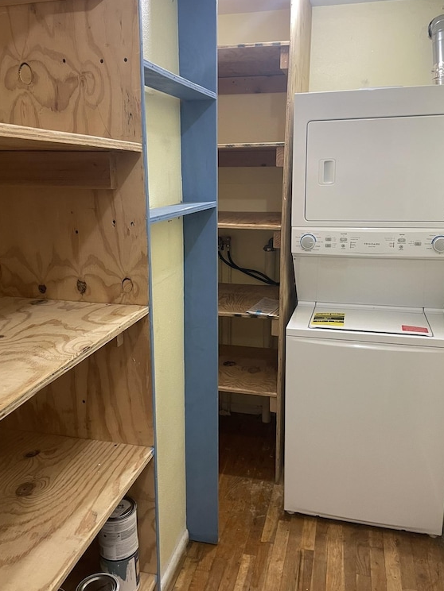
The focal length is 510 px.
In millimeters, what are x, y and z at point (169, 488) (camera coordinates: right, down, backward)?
(-193, 717, -1886)

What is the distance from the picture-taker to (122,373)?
4.12ft

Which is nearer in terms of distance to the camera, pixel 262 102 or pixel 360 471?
pixel 360 471

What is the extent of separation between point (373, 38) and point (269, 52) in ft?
2.23

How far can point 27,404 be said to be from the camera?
1.35 meters

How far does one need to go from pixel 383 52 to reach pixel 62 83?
6.49 feet

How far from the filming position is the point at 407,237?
2079mm

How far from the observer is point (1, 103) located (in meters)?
1.16

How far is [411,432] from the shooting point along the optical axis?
2044 millimetres

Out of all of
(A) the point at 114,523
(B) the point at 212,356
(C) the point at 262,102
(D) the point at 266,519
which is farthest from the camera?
(C) the point at 262,102

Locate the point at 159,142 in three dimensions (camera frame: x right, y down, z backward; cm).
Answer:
(-20, -49, -159)

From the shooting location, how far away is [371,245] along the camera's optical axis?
6.97 feet

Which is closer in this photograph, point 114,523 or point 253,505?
point 114,523

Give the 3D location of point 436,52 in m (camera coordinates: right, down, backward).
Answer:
(0.99, -1.12, -2.31)

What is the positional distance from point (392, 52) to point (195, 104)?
4.47 feet

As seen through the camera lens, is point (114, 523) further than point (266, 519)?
No

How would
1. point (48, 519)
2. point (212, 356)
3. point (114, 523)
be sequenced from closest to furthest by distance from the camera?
point (48, 519)
point (114, 523)
point (212, 356)

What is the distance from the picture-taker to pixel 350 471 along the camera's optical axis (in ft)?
7.06

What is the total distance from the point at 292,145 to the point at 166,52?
84 cm

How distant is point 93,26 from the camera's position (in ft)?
3.59

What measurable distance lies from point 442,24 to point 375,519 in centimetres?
223

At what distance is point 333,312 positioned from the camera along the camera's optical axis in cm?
226

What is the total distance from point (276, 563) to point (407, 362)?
0.95 m
